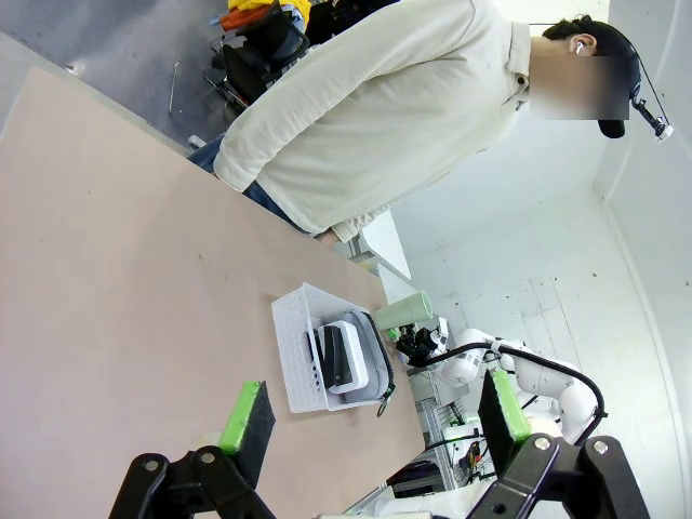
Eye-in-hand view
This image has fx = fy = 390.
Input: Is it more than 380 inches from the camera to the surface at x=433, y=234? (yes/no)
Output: No.
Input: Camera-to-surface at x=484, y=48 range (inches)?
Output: 23.7 inches.
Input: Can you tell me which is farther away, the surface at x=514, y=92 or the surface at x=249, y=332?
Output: The surface at x=514, y=92.
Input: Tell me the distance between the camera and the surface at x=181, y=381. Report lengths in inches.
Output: 16.6 inches.
